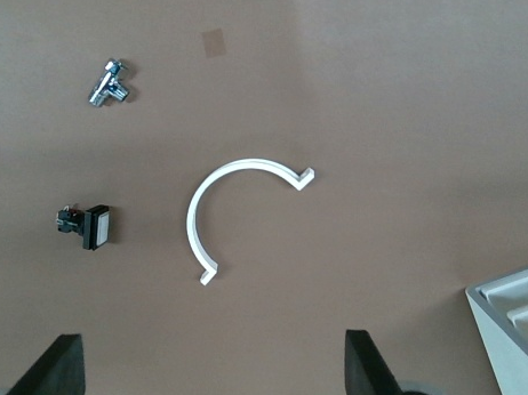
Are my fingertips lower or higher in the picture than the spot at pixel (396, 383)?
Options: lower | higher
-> higher
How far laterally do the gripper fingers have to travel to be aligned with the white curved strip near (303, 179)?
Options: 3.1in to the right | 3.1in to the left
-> 3.1in to the right
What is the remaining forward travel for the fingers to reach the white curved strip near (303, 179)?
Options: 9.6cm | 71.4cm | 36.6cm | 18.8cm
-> 36.6cm
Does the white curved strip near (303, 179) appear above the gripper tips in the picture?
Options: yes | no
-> yes
